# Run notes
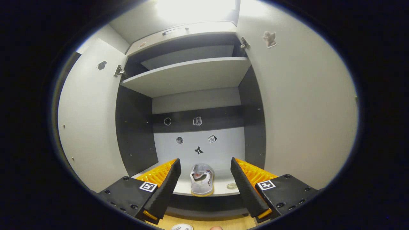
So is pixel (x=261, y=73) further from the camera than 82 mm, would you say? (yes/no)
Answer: Yes.
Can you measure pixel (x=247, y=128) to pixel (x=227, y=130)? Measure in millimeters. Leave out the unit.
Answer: 93
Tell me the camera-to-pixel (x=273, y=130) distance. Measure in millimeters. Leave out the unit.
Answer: 178
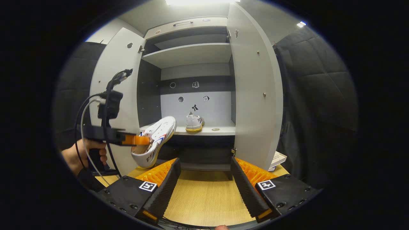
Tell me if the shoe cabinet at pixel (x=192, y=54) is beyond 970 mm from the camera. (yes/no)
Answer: No.
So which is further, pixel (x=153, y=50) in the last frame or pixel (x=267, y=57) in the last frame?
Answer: pixel (x=153, y=50) in the last frame
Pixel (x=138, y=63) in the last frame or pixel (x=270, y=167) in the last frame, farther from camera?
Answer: pixel (x=270, y=167) in the last frame
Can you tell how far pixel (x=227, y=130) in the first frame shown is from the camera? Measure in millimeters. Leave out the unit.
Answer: 435
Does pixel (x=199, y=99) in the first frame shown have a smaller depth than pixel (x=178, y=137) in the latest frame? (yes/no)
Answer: Yes.
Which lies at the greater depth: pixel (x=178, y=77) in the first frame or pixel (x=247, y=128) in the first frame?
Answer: pixel (x=247, y=128) in the first frame
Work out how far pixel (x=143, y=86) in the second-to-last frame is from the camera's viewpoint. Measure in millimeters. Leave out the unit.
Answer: 329
